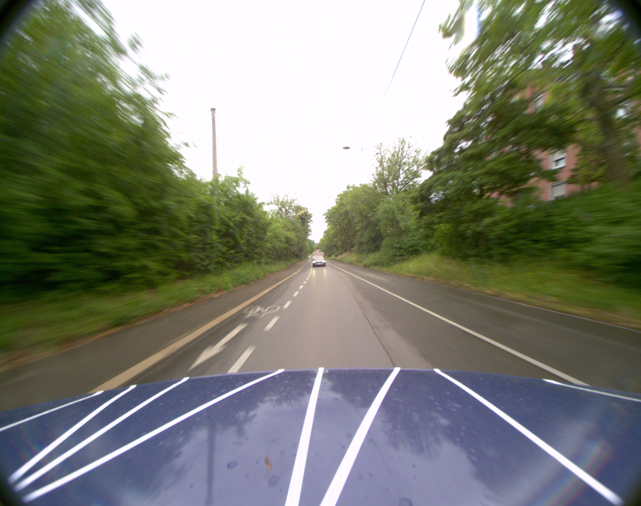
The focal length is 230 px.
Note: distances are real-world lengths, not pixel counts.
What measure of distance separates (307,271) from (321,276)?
19.9 ft

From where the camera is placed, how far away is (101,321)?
4754mm

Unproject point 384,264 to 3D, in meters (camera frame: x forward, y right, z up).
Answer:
(21.50, 6.01, -0.91)

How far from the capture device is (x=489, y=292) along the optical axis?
27.9 ft

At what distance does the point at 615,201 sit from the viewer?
256 inches

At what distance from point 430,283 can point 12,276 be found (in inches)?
560

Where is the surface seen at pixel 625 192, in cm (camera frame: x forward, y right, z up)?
(768, 1035, 215)

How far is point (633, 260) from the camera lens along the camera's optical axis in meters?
4.59

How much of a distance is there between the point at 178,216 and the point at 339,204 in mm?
46208

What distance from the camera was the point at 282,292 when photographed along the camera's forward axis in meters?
10.4

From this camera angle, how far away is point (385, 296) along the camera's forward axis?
8868mm

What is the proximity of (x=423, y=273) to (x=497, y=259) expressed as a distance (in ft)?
16.5

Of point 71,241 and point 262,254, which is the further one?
point 262,254

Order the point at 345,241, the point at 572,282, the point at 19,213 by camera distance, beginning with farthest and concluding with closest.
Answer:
1. the point at 345,241
2. the point at 572,282
3. the point at 19,213

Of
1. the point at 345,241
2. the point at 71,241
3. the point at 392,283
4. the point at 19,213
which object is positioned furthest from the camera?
the point at 345,241

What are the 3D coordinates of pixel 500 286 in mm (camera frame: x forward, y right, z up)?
(8355, 6629, -1157)

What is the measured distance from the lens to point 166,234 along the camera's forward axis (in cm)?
645

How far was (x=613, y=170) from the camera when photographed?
7.84m

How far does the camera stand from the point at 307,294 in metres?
9.50

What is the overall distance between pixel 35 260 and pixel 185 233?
3640 millimetres

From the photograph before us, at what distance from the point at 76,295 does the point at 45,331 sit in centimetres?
144

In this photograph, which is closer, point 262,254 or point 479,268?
point 479,268

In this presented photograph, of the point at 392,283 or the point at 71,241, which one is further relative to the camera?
the point at 392,283
